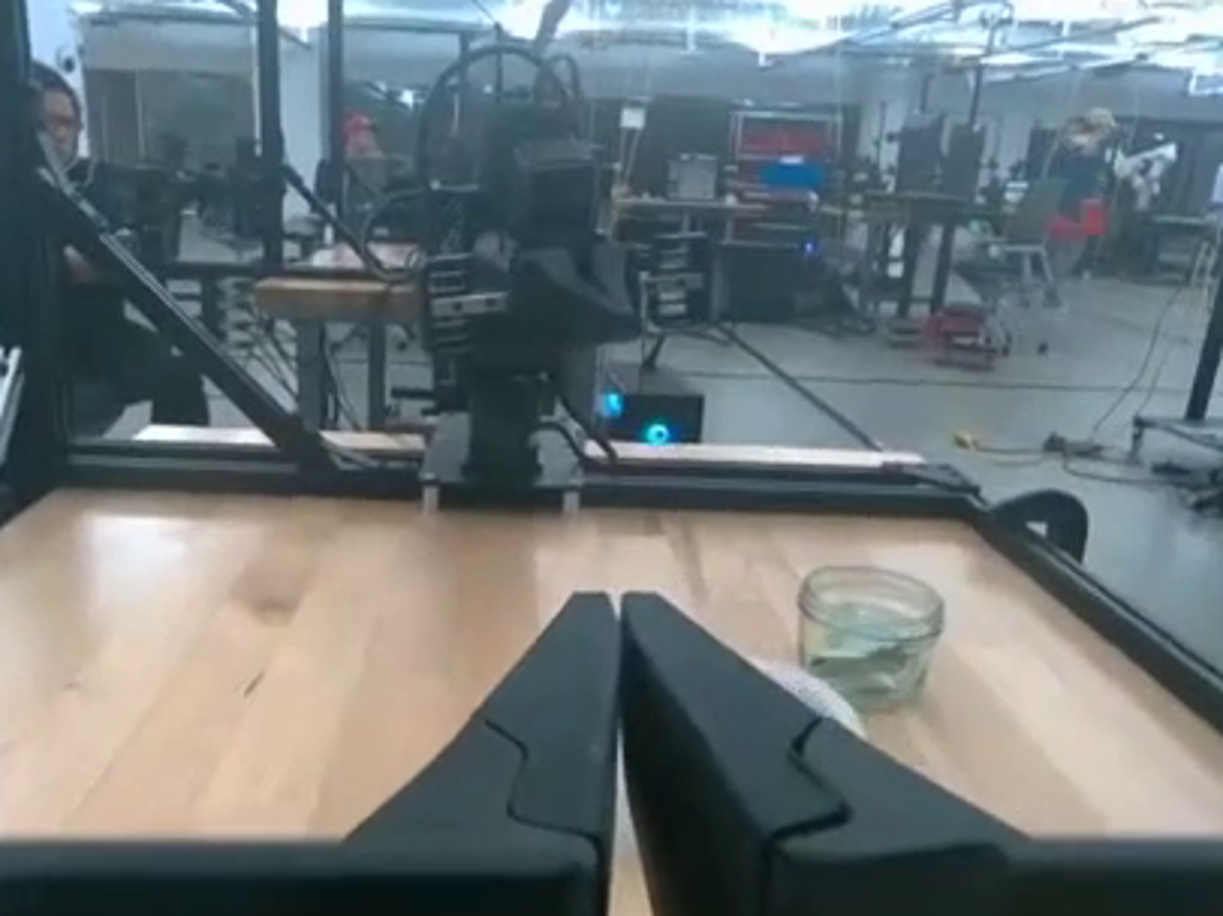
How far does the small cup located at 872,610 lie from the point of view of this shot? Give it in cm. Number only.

49

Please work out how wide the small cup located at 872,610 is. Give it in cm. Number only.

7

